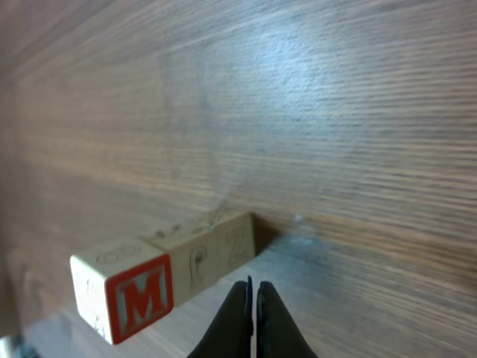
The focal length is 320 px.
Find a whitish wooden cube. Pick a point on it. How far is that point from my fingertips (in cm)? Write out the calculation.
Where the fingertips would meet: at (253, 296), depth ≈ 9.5 cm
Whitish wooden cube: at (121, 271), depth ≈ 12.5 cm
Ahead = object depth - fingertip depth = 12.5 - 9.5 = 3.0 cm
Right of the fingertips ≈ -5.2 cm
Down from the fingertips ≈ 0.2 cm
Distance = √(ahead² + right² + down²) = √(3.0² + (-5.2)² + 0.2²) = 6.0 cm
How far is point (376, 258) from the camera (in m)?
0.146
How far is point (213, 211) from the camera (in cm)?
21.1
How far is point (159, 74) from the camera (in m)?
0.219
